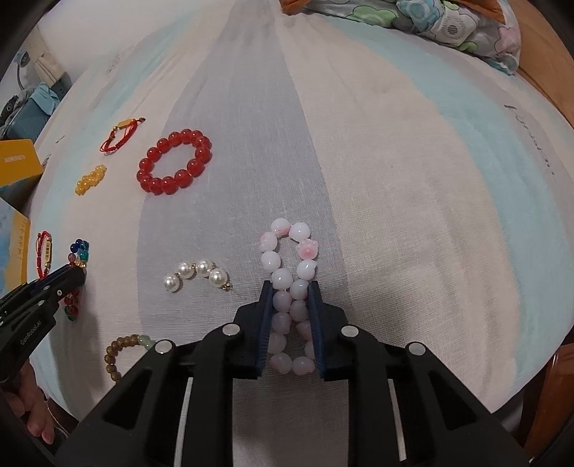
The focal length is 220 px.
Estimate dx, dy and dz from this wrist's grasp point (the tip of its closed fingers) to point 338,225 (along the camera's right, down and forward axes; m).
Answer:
(0.027, -0.042, 0.007)

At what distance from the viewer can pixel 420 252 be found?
0.125 m

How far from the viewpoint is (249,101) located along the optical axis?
0.643 ft

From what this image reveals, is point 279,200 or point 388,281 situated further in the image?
point 279,200

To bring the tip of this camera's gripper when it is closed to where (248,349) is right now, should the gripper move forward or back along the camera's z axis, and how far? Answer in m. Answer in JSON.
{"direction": "back", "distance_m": 0.058}

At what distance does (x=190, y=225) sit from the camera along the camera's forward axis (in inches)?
5.70

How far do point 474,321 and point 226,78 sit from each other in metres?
0.364

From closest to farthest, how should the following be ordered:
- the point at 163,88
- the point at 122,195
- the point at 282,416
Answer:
1. the point at 282,416
2. the point at 122,195
3. the point at 163,88

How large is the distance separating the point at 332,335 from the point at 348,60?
1.074 feet

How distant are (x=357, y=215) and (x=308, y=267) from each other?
0.047 meters

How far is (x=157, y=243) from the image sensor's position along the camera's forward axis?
14.1cm

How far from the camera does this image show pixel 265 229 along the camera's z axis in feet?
0.456

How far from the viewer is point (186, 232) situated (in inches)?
5.63

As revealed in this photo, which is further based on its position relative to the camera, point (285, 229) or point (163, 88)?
point (163, 88)

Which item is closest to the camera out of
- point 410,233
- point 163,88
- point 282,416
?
point 282,416

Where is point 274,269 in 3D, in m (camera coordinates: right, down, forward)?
(-0.011, 0.021, 0.127)

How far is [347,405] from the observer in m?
0.095

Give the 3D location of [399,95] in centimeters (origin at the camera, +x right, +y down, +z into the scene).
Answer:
(11.8, -15.3, 18.9)

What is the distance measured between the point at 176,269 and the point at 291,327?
8.5 centimetres

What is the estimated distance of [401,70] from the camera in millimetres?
218

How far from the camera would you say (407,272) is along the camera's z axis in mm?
121

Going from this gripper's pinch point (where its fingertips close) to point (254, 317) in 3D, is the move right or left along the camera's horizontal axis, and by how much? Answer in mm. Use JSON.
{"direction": "left", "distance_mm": 18}

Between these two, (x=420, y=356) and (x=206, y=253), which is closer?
(x=420, y=356)

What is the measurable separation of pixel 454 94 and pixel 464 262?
244 millimetres

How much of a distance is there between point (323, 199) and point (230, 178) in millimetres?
71

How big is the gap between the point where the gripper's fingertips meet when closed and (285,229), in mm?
40

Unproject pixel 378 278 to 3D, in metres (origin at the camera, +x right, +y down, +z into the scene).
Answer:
(0.051, 0.026, 0.122)
